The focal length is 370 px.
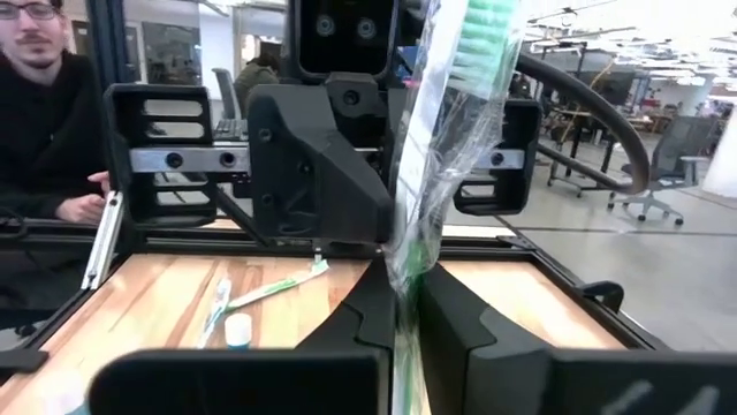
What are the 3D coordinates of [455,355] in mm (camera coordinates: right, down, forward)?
(15, 25, 63)

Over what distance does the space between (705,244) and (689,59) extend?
2.54 meters

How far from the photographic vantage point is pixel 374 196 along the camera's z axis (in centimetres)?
10.1

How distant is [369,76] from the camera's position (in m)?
0.18

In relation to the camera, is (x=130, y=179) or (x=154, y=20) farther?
(x=154, y=20)

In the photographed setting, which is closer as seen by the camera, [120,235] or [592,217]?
[120,235]

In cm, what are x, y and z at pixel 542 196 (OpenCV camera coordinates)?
(211.9, -15.2, 453.0)

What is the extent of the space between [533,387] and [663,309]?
9.874 feet

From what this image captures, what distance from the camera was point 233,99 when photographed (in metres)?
3.19

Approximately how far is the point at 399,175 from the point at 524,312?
1.855 feet

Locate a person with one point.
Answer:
[46,104]

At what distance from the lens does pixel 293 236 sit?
0.15 metres

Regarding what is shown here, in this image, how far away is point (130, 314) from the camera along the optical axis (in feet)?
1.59

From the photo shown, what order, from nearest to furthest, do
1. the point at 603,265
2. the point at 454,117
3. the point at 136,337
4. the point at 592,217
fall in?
the point at 454,117, the point at 136,337, the point at 603,265, the point at 592,217

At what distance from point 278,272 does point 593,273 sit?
277.0 centimetres

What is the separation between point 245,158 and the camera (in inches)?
6.10

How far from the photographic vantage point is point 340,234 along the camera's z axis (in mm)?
116

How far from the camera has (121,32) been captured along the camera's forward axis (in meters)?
0.53
